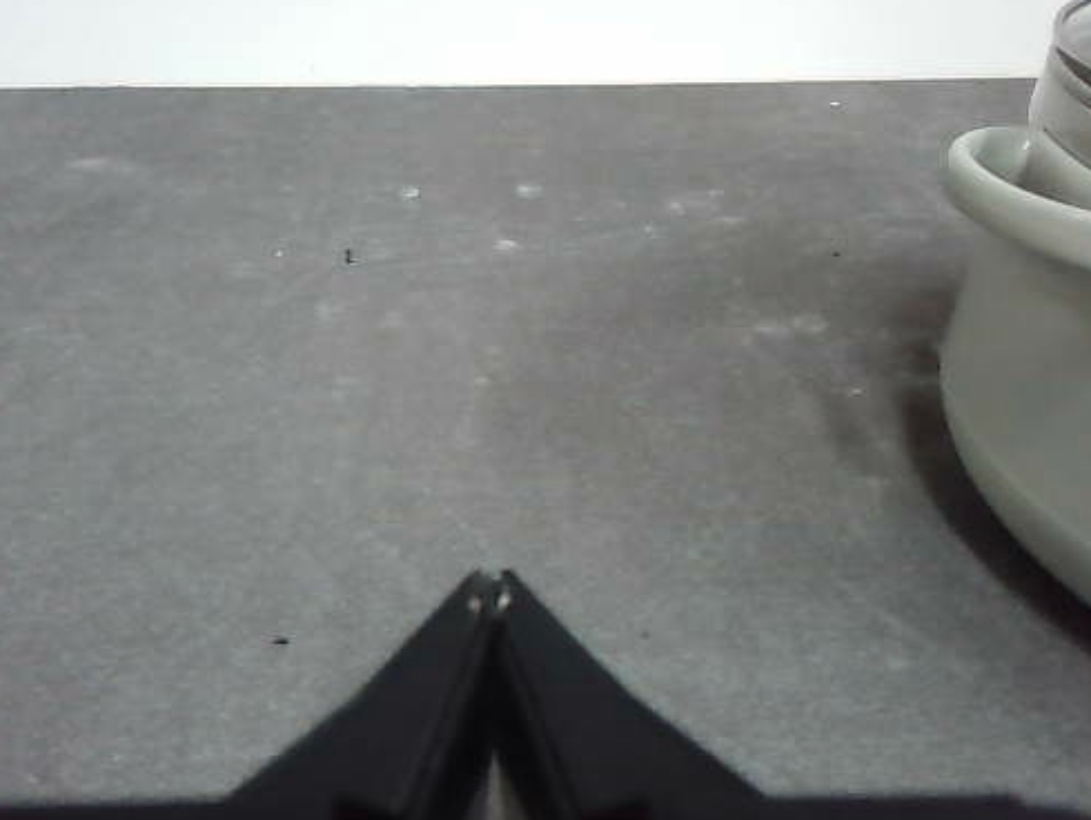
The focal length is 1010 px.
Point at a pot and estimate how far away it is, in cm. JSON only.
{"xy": [1076, 402], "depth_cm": 25.7}
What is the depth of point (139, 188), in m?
0.562
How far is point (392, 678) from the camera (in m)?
0.100
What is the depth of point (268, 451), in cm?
35.6
